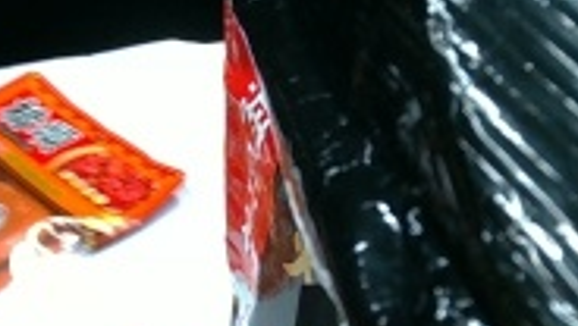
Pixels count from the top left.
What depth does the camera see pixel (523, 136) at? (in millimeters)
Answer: 58 mm
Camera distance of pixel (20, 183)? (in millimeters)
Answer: 479 mm
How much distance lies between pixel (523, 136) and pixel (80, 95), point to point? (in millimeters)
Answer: 567 mm
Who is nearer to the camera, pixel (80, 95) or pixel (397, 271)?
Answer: Pixel (397, 271)
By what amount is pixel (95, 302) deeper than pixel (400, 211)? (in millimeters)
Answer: 360 mm
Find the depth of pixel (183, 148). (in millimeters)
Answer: 547 mm
